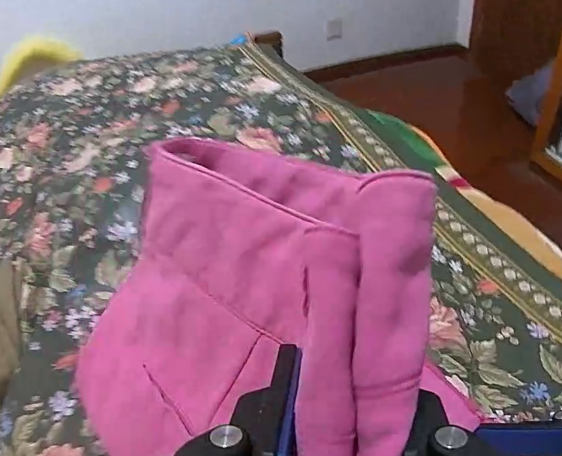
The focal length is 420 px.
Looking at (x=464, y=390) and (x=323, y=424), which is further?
(x=464, y=390)

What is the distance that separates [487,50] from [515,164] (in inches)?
39.59

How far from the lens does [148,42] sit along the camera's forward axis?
1.441m

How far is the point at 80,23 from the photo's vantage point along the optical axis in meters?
1.258

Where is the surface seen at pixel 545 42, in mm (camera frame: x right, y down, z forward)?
(1245, -939, 1596)

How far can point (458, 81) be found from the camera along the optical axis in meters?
1.913

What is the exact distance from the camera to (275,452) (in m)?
0.074

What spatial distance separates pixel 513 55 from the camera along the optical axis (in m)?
1.819

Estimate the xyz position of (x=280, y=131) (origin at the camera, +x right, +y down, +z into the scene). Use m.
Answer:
(-0.002, -0.112, 0.477)

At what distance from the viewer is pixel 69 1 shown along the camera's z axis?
1.187m

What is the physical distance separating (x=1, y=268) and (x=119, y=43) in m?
1.278

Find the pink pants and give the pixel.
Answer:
(263, 304)

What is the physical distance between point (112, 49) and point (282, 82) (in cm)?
112.2

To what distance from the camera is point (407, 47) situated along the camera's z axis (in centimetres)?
204.8

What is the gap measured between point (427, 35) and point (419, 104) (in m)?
0.652

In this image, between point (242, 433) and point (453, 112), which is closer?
point (242, 433)

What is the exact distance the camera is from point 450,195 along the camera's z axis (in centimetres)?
42.0
